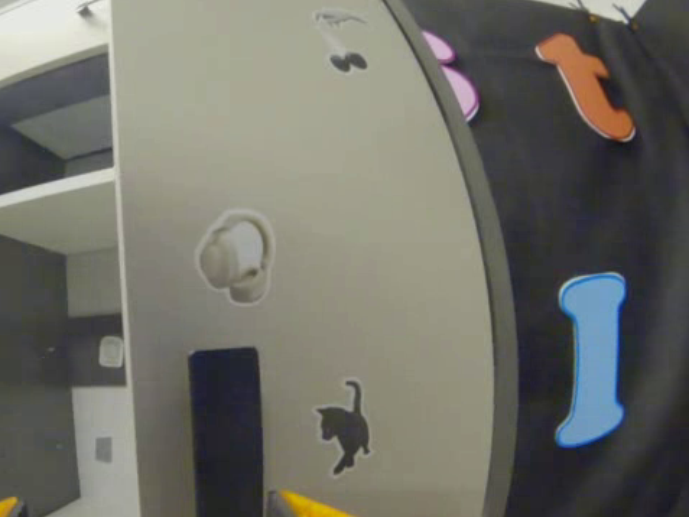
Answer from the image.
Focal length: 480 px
Q1. Distance of the surface at [402, 143] from the lens in cm? Round it.
A1. 32

Q2. Which is more close to camera, the surface at [483, 344] or the surface at [104, 474]?
A2. surface at [483, 344]

Q3. Length of the straight line joining the surface at [402, 143] and the surface at [487, 85] in cm? Round it.
A3. 56

Q4. Measure the straight-line distance from the surface at [483, 344] to the surface at [434, 201]. In cm, please. Round it.
A4. 11

Q5. Could you work out the distance between the surface at [418, 335] and the surface at [104, 474] in cm? Round it.
A5. 56

Q6. Tell me by how much the surface at [487, 85] is farther from the camera than the surface at [418, 335]. In cm, please. Round it.
A6. 47

Q7. What's the z-distance of the surface at [315, 132] from the camera in cm? Round it.
A7. 27

